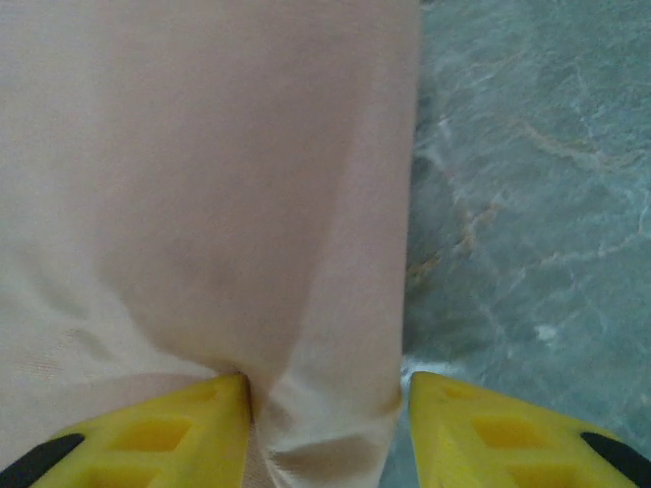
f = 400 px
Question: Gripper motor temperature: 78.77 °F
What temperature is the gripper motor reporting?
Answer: 78.77 °F

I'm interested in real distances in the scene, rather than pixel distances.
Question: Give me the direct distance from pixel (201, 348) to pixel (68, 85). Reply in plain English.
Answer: approx 73 mm

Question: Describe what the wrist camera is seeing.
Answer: A piece of pale pinkish-beige fabric covers the left side of the view, lying over a grey-green surface with a veined, marble-like pattern. Two yellow gripper fingers with black parts reach in from the bottom corners, on either side of the fabric's edge.

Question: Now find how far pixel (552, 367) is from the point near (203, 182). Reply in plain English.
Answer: Best guess: 101 mm.

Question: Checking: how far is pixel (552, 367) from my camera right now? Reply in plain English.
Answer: 103 mm or so.

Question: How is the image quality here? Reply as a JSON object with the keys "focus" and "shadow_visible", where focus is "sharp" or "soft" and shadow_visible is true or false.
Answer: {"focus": "soft", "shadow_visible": true}

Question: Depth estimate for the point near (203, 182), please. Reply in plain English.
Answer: I'd say 97 mm.

